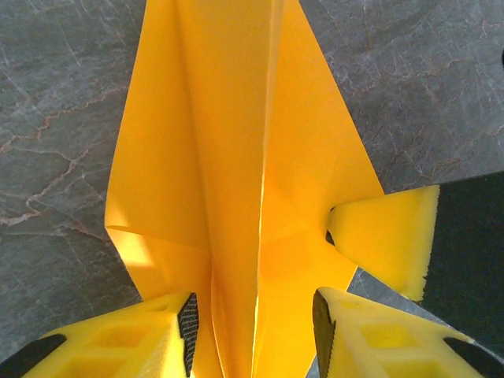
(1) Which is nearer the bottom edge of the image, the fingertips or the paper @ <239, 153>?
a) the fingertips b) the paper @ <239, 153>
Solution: a)
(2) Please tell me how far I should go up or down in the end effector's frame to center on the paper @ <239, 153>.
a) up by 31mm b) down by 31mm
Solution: a)
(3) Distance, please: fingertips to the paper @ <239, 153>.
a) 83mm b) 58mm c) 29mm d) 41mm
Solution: b)
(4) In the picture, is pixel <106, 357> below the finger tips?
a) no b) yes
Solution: b)
